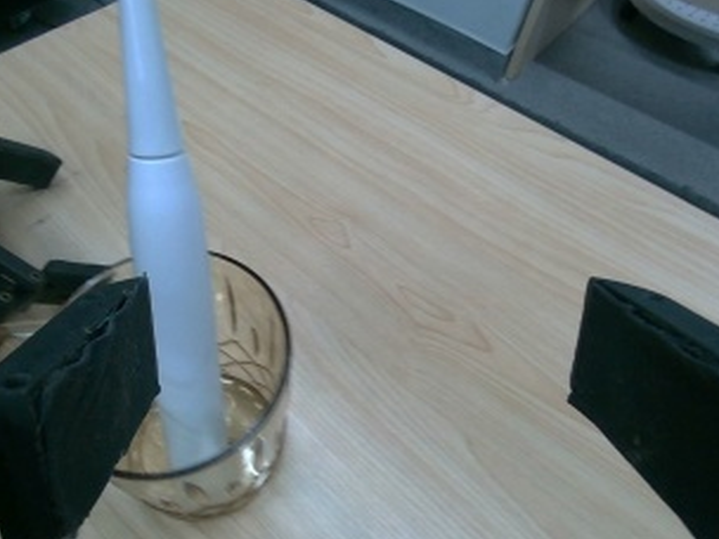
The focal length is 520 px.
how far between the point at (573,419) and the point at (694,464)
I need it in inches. 8.2 in
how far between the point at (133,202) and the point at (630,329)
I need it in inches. 5.0 in
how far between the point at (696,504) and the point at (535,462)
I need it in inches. 7.6 in
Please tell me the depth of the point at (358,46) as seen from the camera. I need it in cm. 42.6 cm
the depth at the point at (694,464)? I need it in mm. 73 mm
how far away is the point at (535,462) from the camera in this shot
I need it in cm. 25.1 cm
